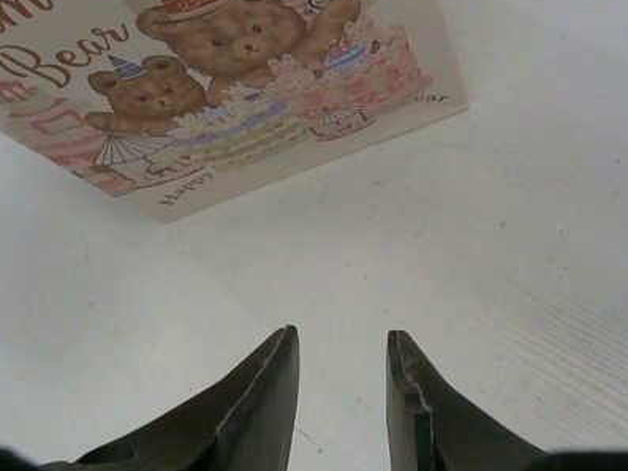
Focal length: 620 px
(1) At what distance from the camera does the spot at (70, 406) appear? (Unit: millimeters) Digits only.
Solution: 398
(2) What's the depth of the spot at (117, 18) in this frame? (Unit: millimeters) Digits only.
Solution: 241
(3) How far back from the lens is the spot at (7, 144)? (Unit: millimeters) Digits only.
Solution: 487
